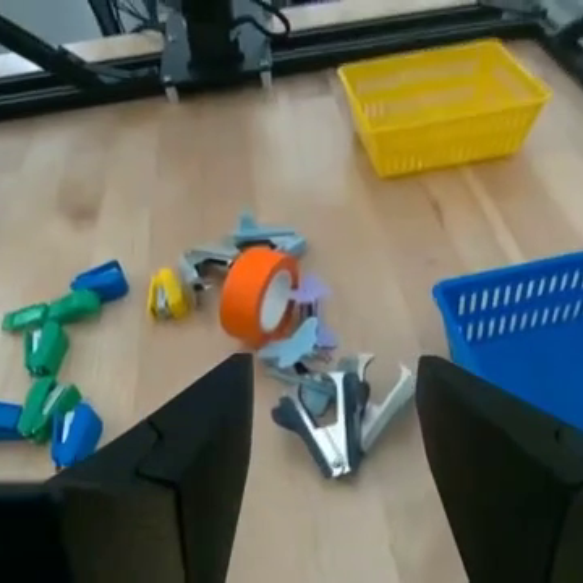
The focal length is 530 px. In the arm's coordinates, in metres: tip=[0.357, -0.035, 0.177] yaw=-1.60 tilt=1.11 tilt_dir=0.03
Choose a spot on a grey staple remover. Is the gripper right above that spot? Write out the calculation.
Grey staple remover: at (344, 410)
Spot straight below the gripper: below the image
Error right in the image ≈ -0.003 m
Error up in the image ≈ 0.086 m
Image right, in the arm's axes = (cos(yaw), sin(yaw)) = (cos(-1.60), sin(-1.60)) = (-0.029, -1.000)
Image up, in the arm's axes = (-sin(yaw), cos(yaw)) = (1.000, -0.029)
Move = error right × image right + error up × image up = -0.003 × (-0.029, -1.000) + 0.086 × (1.000, -0.029) = (0.086, 0.001) m
Target = tip + move = (0.357, -0.035) + (0.086, 0.001) = (0.443, -0.034) m
Distance to move = √(0.086² + 0.001²) = 0.086 m
Lined up (within 0.02 m)? 0.086 ≥ 0.02, so no
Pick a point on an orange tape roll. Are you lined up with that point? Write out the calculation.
Orange tape roll: at (258, 292)
Spot straight below the gripper: below the image
Error right in the image ≈ -0.047 m
Error up in the image ≈ 0.152 m
Image right, in the arm's axes = (cos(yaw), sin(yaw)) = (cos(-1.60), sin(-1.60)) = (-0.029, -1.000)
Image up, in the arm's axes = (-sin(yaw), cos(yaw)) = (1.000, -0.029)
Move = error right × image right + error up × image up = -0.047 × (-0.029, -1.000) + 0.152 × (1.000, -0.029) = (0.153, 0.043) m
Target = tip + move = (0.357, -0.035) + (0.153, 0.043) = (0.510, 0.008) m
Distance to move = √(0.153² + 0.043²) = 0.159 m
Lined up (within 0.02 m)? 0.159 ≥ 0.02, so no
